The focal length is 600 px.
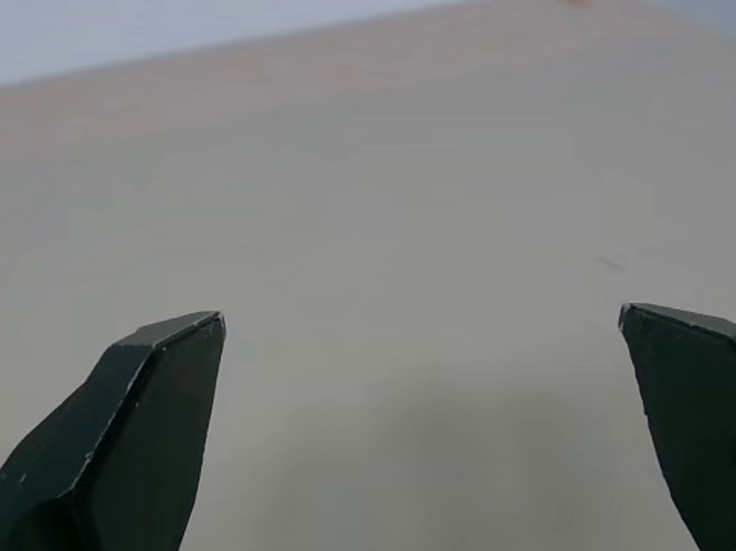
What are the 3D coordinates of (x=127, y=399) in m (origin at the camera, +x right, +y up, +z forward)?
(-0.027, -0.014, 0.067)

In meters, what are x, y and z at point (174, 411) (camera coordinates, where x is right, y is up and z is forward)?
(-0.025, -0.018, 0.079)

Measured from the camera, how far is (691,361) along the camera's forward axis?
8.4 cm

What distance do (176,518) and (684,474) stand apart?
0.070 meters

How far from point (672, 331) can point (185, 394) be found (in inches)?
2.79

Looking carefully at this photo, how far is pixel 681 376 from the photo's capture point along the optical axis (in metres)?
0.086

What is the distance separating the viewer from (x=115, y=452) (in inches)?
2.47

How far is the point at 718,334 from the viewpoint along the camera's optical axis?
79 millimetres

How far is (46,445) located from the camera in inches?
2.43

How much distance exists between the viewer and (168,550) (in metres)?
0.076

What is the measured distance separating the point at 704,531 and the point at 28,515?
0.081m

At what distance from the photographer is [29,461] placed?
60 millimetres

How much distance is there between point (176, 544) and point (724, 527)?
0.231 ft

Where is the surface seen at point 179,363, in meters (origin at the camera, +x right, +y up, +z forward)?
(-0.025, -0.012, 0.080)

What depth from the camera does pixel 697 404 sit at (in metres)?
0.083

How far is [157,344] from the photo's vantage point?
76 millimetres
